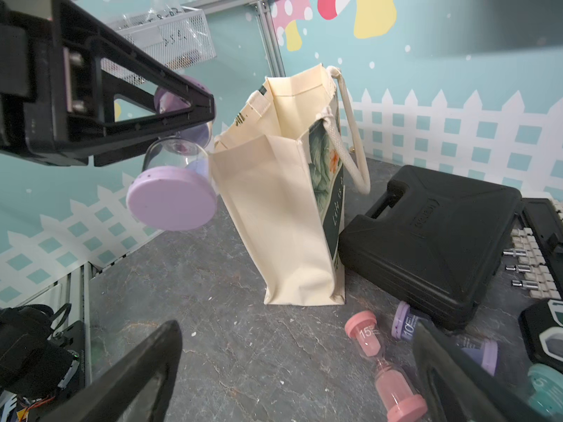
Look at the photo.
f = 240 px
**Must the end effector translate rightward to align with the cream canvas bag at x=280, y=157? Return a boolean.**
False

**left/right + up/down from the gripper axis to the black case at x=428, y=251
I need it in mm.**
Right: 175 mm and down: 108 mm

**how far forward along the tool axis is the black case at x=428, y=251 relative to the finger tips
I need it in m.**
0.199 m

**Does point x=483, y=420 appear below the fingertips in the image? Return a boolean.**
True

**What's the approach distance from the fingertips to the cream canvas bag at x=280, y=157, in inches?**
7.1 in

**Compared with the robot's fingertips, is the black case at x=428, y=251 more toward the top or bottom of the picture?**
Top

